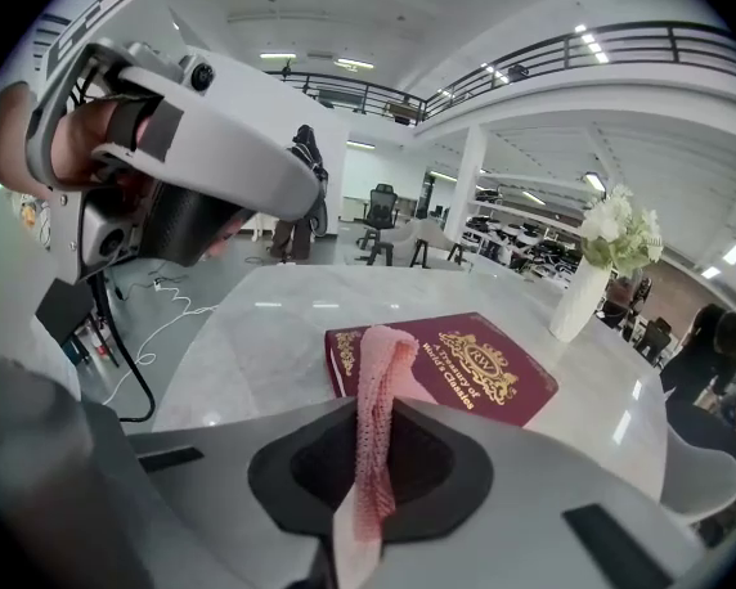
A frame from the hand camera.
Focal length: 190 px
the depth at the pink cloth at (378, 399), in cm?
approx. 8.5 centimetres

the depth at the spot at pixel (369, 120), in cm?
approx. 354.2 centimetres

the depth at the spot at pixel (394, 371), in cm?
approx. 9.1 centimetres

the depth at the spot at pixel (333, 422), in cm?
approx. 7.0 centimetres

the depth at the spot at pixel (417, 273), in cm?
approx. 50.2 centimetres

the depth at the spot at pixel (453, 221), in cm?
approx. 293.0 centimetres

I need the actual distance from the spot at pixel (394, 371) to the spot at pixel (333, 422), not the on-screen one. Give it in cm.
approx. 3.7 centimetres

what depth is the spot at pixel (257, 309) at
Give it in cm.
approx. 27.2 centimetres

